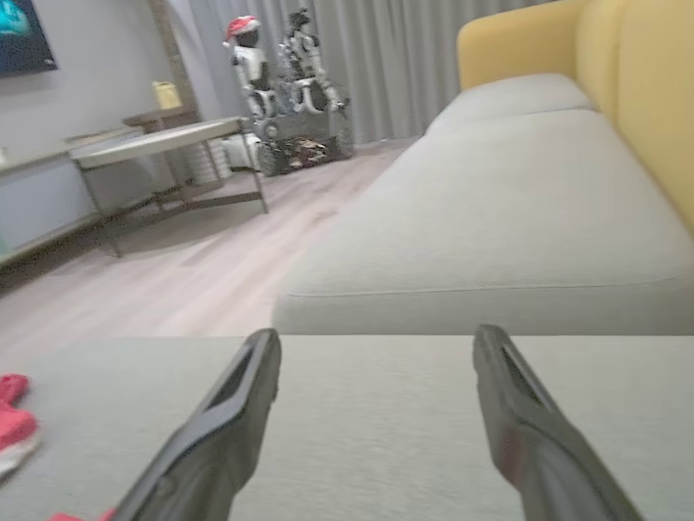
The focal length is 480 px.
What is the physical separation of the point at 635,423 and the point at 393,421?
0.471ft

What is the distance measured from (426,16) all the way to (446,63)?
0.336 m

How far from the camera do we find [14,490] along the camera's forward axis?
32.9cm

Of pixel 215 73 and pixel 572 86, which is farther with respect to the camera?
pixel 215 73

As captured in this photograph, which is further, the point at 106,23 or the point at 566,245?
the point at 106,23

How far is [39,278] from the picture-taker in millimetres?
2263

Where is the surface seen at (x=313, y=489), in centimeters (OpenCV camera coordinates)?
(-1.9, 13.0, 26.4)

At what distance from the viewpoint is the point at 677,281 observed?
0.500 m

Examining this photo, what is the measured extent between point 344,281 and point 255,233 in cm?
159.9

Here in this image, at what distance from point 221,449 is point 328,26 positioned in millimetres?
4015

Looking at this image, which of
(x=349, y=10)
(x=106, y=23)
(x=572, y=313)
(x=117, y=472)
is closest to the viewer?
(x=117, y=472)

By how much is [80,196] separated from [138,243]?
382 millimetres

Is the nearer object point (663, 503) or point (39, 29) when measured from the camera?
point (663, 503)

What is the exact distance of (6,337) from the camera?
1.674 m

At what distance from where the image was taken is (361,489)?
0.258 metres

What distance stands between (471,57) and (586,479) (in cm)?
294.0

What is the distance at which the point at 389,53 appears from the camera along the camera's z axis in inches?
142.81

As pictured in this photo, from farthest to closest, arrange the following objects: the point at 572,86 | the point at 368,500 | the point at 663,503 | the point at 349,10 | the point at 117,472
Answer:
the point at 349,10 > the point at 572,86 > the point at 117,472 > the point at 368,500 > the point at 663,503

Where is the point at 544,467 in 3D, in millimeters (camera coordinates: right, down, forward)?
(30, 32, 69)

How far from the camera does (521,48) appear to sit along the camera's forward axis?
254.5 centimetres

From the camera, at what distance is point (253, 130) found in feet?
12.418

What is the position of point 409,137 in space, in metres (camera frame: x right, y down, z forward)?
(0.484, -0.936, 3.776)

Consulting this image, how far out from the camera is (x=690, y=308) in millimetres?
493
